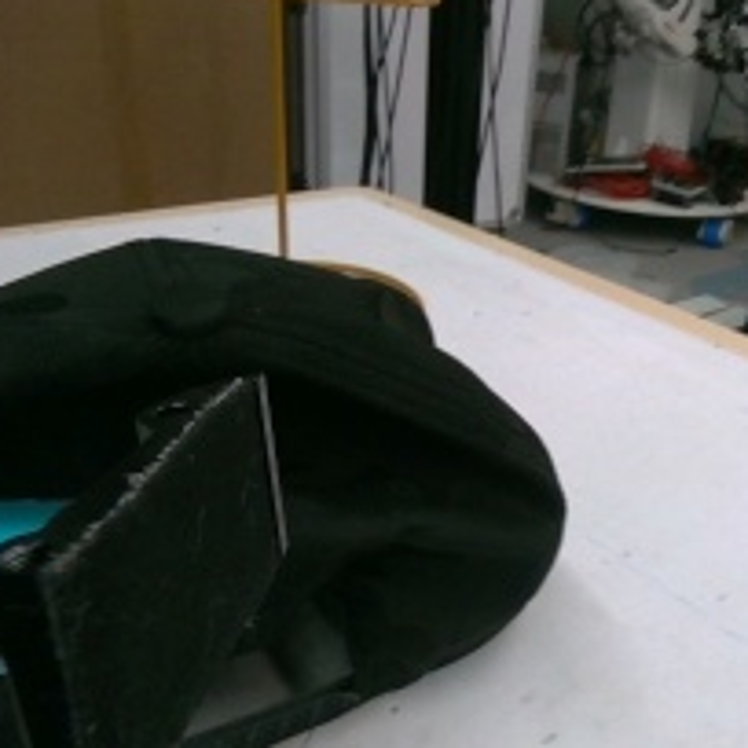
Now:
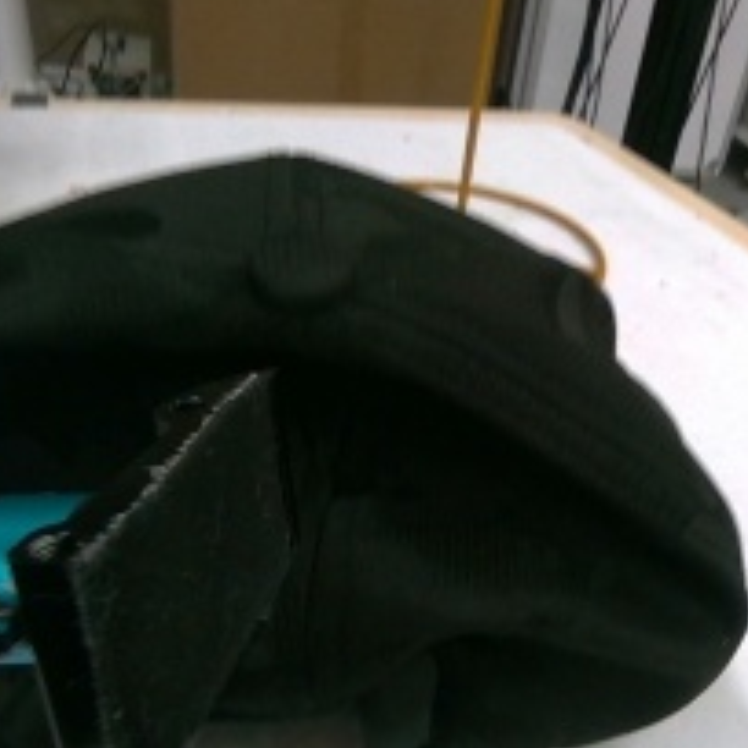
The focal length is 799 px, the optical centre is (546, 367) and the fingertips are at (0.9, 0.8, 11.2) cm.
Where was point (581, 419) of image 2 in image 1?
[413, 382]
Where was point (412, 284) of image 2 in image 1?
[272, 308]
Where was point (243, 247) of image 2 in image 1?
[140, 302]
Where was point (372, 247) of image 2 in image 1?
[235, 289]
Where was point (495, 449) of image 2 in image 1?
[354, 415]
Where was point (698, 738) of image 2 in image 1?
[563, 630]
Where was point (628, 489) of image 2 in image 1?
[458, 426]
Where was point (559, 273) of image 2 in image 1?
[377, 289]
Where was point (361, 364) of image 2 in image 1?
[246, 368]
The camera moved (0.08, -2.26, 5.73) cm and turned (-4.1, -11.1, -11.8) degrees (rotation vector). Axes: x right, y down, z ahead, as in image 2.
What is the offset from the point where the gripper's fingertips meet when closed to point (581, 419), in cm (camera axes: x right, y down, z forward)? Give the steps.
Match in image 1: (413, 382)
Lens distortion: small
With the camera's turn undone = (413, 382) rotated by (4.1, 11.1, 11.8) degrees = (573, 314)
Disparity in y = 314 - 419 = -105 px
Pixels from centre = 314 - 367 = -53 px
Depth = (focal length × move down - pixels from centre × move ahead) / disparity = (799 × (-2.26) - (-53) × 5.73) / (-105) = (-1805.74 - (-303.69)) / (-105) = -1502.05 / (-105) = 14.3 cm
Right of the camera = (x - centre x) × depth / focal length = (581 - 546) × 14.3 / 799 = 0.6 cm
Down from the camera = (y - centre y) × depth / focal length = (419 - 367) × 14.3 / 799 = 0.9 cm
Offset = (right, down, depth) - fingertips = (0.6, 0.9, 14.3) - (0.9, 0.8, 11.2) = (-0.3, 0.1, 3.1) cm
Between the fingers? no
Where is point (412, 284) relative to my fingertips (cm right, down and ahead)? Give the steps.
Match in image 1: (272, 308)
Lens distortion: small
With the camera's turn undone = (272, 308) rotated by (4.1, 11.1, 11.8) degrees = (456, 217)
Disparity in y = 217 - 284 = -67 px
Pixels from centre = 217 - 367 = -150 px
Depth = (focal length × move down - pixels from centre × move ahead) / disparity = (799 × (-2.26) - (-150) × 5.73) / (-67) = (-1805.74 - (-859.5)) / (-67) = -946.24 / (-67) = 14.1 cm
Right of the camera = (x - centre x) × depth / focal length = (412 - 546) × 14.1 / 799 = -2.4 cm
Down from the camera = (y - centre y) × depth / focal length = (284 - 367) × 14.1 / 799 = -1.5 cm
Offset = (right, down, depth) - fingertips = (-2.4, -1.5, 14.1) - (0.9, 0.8, 11.2) = (-3.3, -2.3, 2.9) cm
Between the fingers? no
